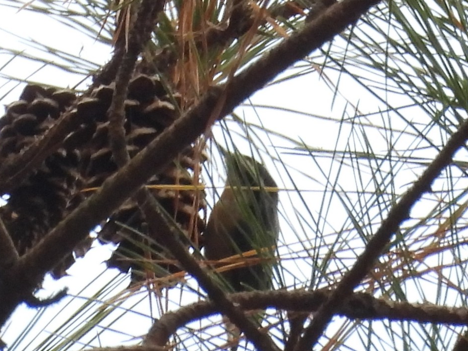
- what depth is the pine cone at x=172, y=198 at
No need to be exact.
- Estimated at 74 centimetres.
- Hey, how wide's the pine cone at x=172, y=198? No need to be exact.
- The pine cone at x=172, y=198: about 7 centimetres.
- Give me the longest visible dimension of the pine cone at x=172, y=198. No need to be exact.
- I'd put the pine cone at x=172, y=198 at 12 centimetres.
